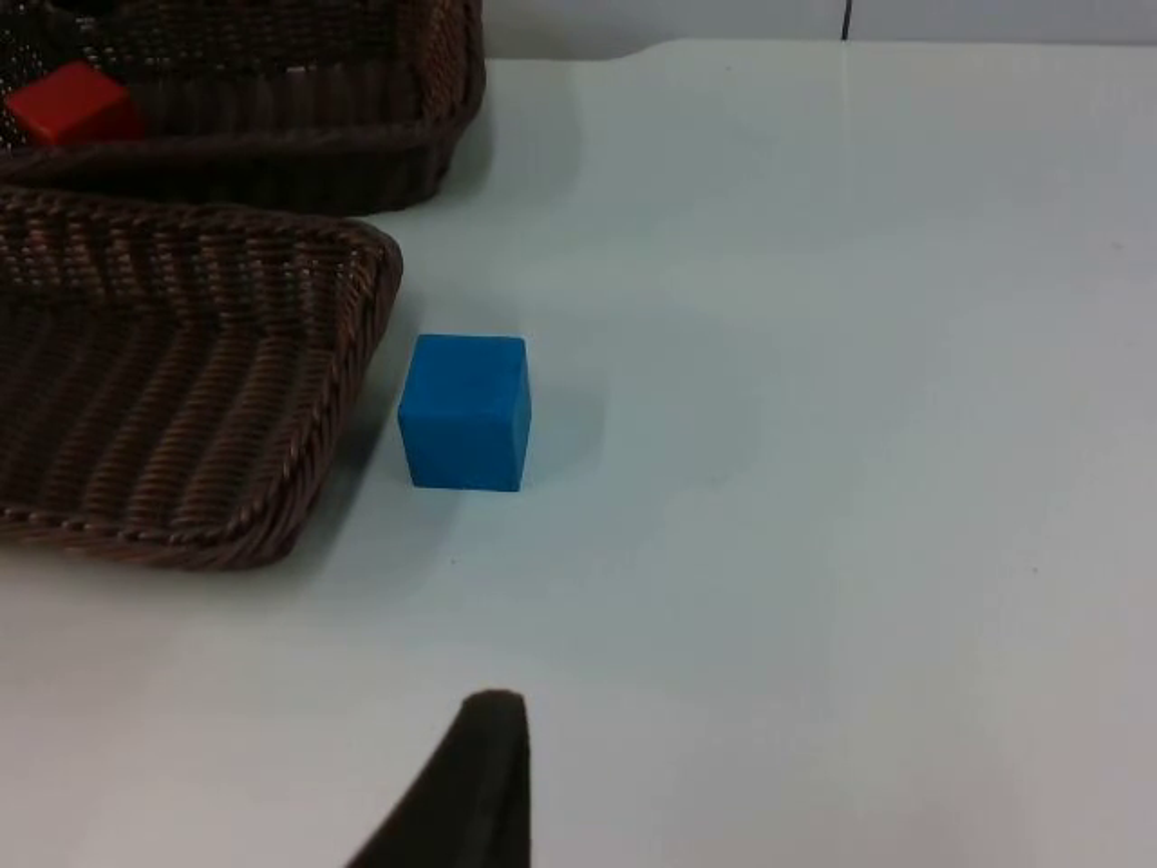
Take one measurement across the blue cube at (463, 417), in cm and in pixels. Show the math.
Physical size ≈ 6.8 cm
Opposite edges: (461, 488), (466, 336)
Size in the image = √((466 − 461)² + (488 − 336)²) = 152 px
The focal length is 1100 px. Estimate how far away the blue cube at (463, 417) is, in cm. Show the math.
Depth = focal length × physical size ÷ size in the image = 1100 × 6.8 ÷ 152 = 49.2 cm
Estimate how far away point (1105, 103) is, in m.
0.662
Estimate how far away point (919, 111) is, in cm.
66.5
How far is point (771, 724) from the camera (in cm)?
41.8
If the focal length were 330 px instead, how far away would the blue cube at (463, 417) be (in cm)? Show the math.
Depth = focal length × physical size ÷ size in the image = 330 × 6.8 ÷ 152 = 14.8 cm
